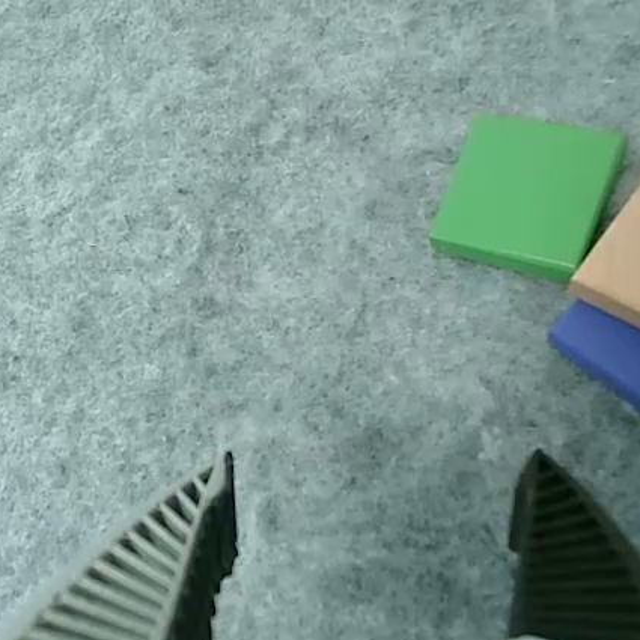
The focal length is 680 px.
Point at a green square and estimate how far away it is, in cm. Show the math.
Pixel: (533, 181)
Endpoints: (454, 174), (600, 210)
Size in pixels = sqrt((600 - 454)**2 + (210 - 174)**2) = 150 px
Actual size ~ 3.5 cm
Distance = focal length * actual size / size in pixels = 680 * 3.5 / 150 = 15.9 cm
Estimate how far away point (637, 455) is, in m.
0.143
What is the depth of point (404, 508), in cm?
15.3
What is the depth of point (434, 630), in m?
0.143
